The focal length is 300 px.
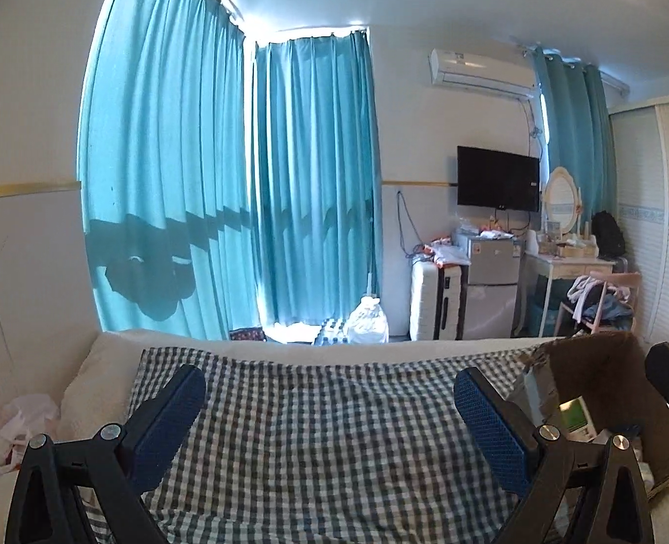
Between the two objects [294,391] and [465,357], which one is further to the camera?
[465,357]

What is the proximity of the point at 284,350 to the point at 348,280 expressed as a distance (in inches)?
67.23

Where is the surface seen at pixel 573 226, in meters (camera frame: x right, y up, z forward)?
(1.946, 0.390, 1.880)

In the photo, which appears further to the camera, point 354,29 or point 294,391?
point 354,29

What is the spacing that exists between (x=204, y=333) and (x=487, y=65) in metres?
2.555

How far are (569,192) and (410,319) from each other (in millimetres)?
1695

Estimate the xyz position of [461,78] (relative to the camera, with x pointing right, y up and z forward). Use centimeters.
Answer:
(93.0, 141.8, 174.0)

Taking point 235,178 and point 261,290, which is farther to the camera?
point 261,290

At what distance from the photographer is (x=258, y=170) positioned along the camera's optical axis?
2.113 metres

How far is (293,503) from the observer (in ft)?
1.072

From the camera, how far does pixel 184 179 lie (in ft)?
3.920

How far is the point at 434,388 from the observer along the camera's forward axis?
0.480 m

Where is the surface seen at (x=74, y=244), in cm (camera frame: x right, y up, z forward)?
(-67.4, 7.9, 57.1)

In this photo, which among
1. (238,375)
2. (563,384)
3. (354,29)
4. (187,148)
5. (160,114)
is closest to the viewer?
(563,384)

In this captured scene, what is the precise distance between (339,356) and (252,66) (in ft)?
7.566

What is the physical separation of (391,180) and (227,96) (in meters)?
1.269

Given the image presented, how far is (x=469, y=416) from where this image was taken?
0.298 feet

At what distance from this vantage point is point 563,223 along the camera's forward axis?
74.34 inches

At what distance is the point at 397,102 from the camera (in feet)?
6.361

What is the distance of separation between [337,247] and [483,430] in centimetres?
220.0

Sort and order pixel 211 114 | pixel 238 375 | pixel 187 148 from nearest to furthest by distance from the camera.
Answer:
pixel 238 375
pixel 187 148
pixel 211 114

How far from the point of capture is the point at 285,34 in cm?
187.1

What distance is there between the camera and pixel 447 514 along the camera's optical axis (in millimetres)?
284
